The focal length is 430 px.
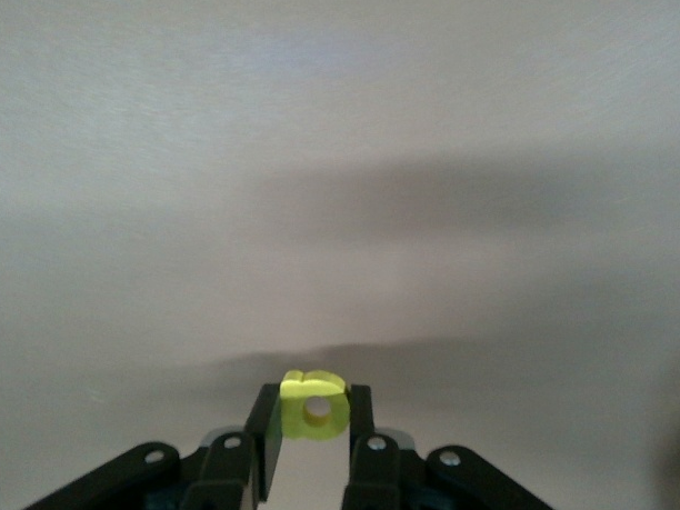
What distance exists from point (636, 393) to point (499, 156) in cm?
12.5

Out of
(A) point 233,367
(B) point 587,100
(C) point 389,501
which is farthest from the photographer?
(A) point 233,367

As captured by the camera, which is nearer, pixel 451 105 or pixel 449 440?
pixel 451 105

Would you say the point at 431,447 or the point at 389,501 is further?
the point at 431,447

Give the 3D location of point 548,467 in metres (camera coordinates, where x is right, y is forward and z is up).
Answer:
(0.098, 0.199, -0.100)

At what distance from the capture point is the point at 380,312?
18.4 cm

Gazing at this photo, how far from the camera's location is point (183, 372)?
0.194 metres

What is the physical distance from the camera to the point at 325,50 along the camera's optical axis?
161 millimetres

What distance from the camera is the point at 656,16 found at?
15.3cm

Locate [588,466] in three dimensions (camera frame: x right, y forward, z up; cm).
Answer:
(11.7, 19.8, -9.9)

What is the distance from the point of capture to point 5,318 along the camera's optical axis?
192 mm

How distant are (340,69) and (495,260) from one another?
3.85 inches

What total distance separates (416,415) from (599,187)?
124 millimetres

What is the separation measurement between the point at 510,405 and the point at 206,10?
20.6cm

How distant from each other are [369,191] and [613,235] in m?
0.102

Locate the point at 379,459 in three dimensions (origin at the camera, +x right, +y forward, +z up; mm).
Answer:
(10, 110, -53)

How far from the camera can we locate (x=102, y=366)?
195 millimetres

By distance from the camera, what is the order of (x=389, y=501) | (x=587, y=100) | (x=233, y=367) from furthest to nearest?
1. (x=233, y=367)
2. (x=587, y=100)
3. (x=389, y=501)

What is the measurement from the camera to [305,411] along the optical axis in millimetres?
152

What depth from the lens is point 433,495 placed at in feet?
0.342

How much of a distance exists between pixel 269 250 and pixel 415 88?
3.39 inches

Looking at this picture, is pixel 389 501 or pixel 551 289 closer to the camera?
pixel 389 501

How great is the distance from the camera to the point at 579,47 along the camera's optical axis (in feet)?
0.514
